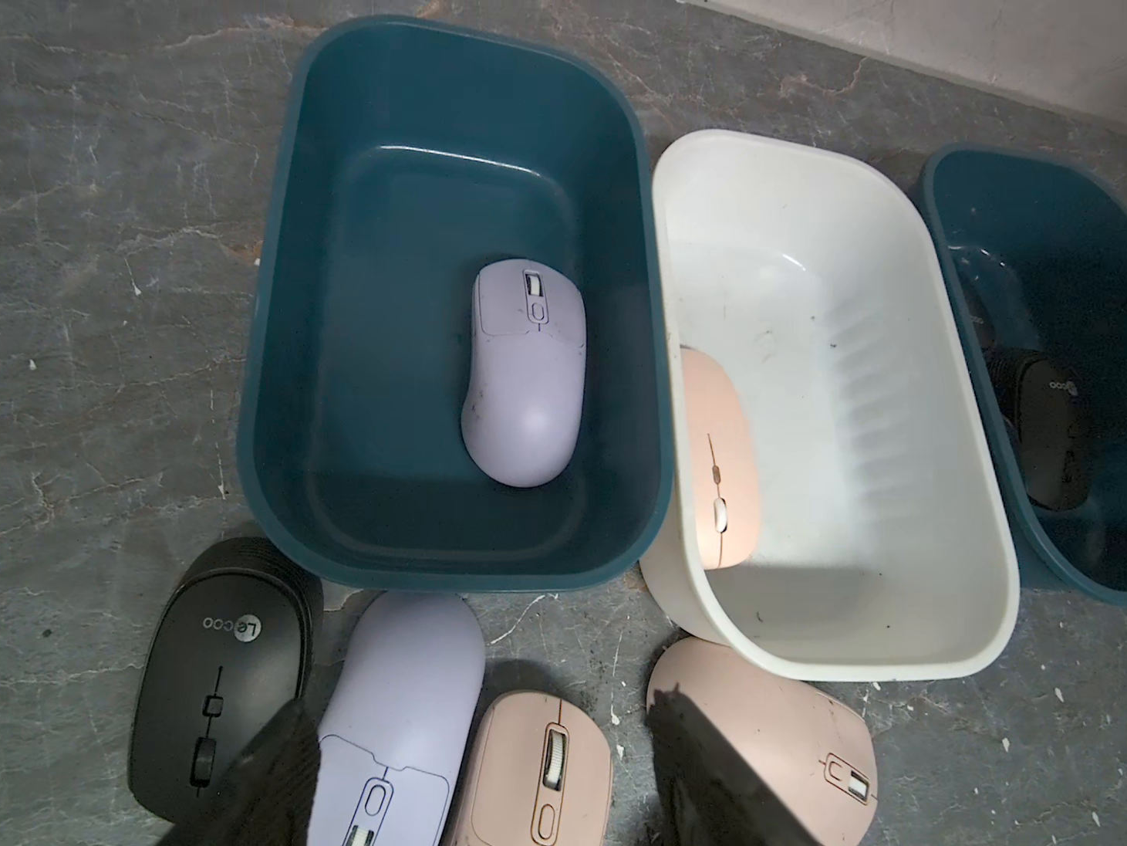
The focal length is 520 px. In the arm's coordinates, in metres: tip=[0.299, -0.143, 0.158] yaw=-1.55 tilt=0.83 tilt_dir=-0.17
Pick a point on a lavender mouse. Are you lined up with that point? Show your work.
Lavender mouse: pixel (387, 722)
Where the gripper would land if it went straight down: (427, 686)
Gap right in the picture ≈ -0.015 m
Gap up in the picture ≈ -0.011 m
Picture right, in the arm's axes = (cos(yaw), sin(yaw)) = (cos(-1.55), sin(-1.55)) = (0.021, -1.000)
Picture up, in the arm's axes = (-sin(yaw), cos(yaw)) = (1.000, 0.021)
Move = gap right · picture right + gap up · picture up = -0.015 · (0.021, -1.000) + (-0.011) · (1.000, 0.021) = (-0.011, 0.015) m
Target = tip + move = (0.299, -0.143) + (-0.011, 0.015) = (0.288, -0.128) m
Length of the move = √((-0.011)² + 0.015²) = 0.019 m
Lined up (within 0.02 m)? 0.019 < 0.02, so yes
